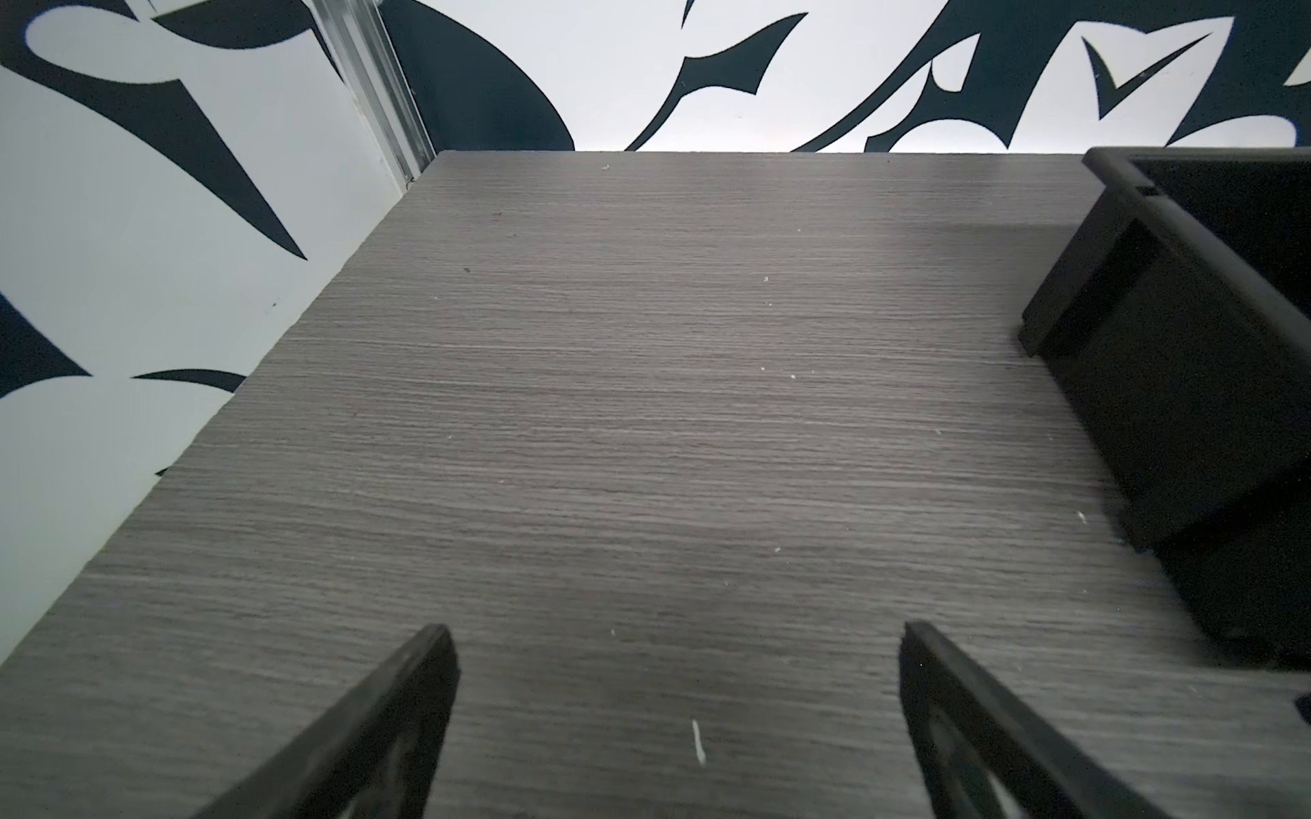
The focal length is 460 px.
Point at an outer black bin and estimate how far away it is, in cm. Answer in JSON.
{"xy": [1167, 325], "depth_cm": 16.7}
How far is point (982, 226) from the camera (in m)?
0.303
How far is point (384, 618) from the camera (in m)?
0.162
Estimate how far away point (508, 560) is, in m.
0.173
